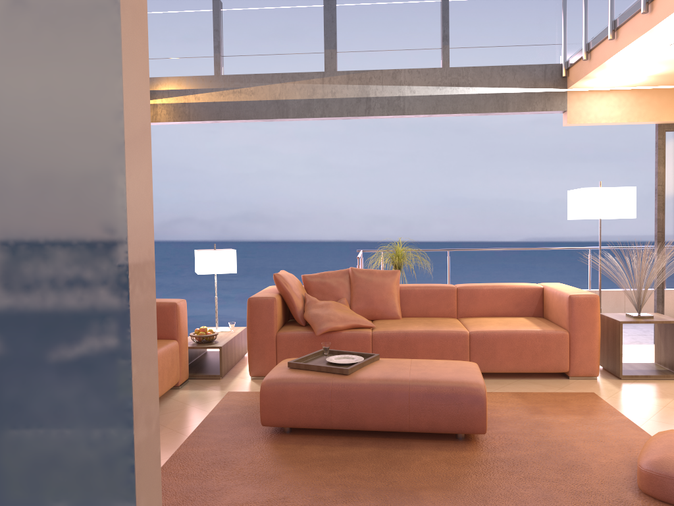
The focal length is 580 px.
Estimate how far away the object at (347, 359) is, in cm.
368.1
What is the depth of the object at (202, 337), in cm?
486.2
